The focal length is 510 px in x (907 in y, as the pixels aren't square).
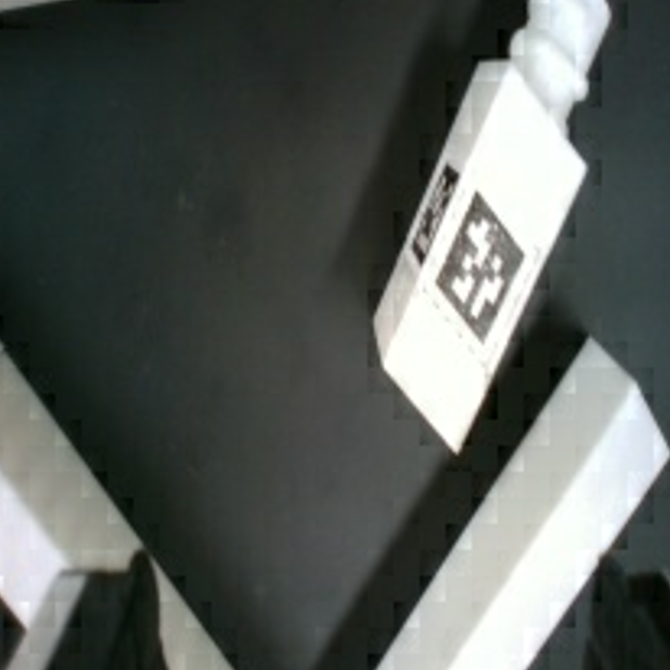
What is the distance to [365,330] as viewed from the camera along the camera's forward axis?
7.28 inches

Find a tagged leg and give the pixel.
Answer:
(476, 265)

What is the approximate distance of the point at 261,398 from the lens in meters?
0.187

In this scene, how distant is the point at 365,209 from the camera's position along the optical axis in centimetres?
17.8

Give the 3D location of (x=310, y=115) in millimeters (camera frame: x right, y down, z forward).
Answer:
(-8, -42, 173)

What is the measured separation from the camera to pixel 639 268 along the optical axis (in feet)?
0.611

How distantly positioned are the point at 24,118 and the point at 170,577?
4.03 inches

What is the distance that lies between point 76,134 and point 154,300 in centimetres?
3.8

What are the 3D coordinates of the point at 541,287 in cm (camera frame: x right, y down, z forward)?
(7.5, -1.0, 18.6)

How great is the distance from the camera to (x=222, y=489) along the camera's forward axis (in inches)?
7.55

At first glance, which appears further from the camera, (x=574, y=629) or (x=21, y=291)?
(x=574, y=629)

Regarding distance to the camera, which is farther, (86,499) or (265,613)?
(265,613)

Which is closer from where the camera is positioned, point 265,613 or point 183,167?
point 183,167

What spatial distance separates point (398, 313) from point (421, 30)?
0.179ft

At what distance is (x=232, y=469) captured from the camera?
7.52 inches

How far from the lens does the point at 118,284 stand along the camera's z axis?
179 millimetres

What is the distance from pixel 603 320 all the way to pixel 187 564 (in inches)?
6.44

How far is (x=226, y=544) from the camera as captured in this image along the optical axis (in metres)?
0.195

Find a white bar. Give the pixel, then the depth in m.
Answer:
[538, 525], 0.169 m
